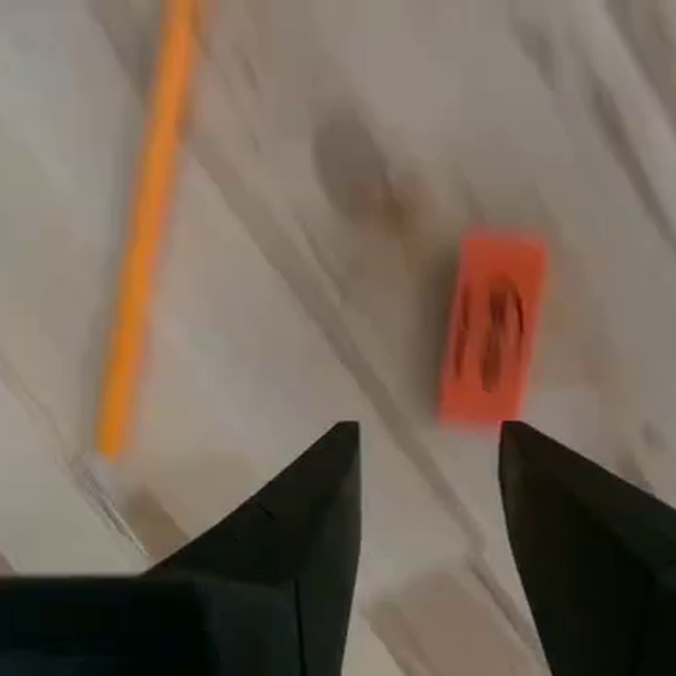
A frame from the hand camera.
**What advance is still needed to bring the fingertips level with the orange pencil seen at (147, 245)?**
It's 54 mm.

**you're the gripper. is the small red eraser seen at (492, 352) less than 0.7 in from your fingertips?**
no

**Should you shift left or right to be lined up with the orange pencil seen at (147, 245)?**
I'm going with left.

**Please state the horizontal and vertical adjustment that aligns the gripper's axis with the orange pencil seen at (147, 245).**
Go 69 mm left and 25 mm up.

